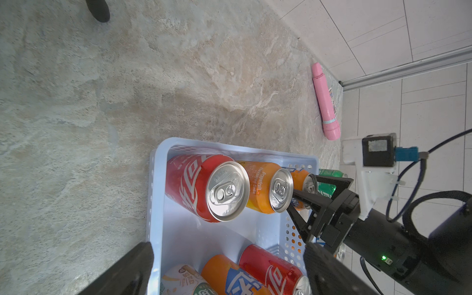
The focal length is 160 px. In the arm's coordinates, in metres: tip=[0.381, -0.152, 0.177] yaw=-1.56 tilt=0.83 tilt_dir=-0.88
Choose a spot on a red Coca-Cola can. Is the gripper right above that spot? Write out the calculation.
Red Coca-Cola can: pixel (207, 181)
Where the gripper would land: (150, 197)
Offset right in the image ≈ 0.015 m
Offset up in the image ≈ 0.029 m
Image right, in the arm's axes = (cos(yaw), sin(yaw)) = (cos(-1.56), sin(-1.56)) = (0.011, -1.000)
Image up, in the arm's axes = (-sin(yaw), cos(yaw)) = (1.000, 0.011)
Move = offset right × image right + offset up × image up = 0.015 × (0.011, -1.000) + 0.029 × (1.000, 0.011) = (0.029, -0.015) m
Goal = tip + move = (0.381, -0.152) + (0.029, -0.015) = (0.410, -0.167) m
Length of the move = √(0.029² + (-0.015)²) = 0.033 m
Lined up (within 0.02 m)? 0.033 ≥ 0.02, so no
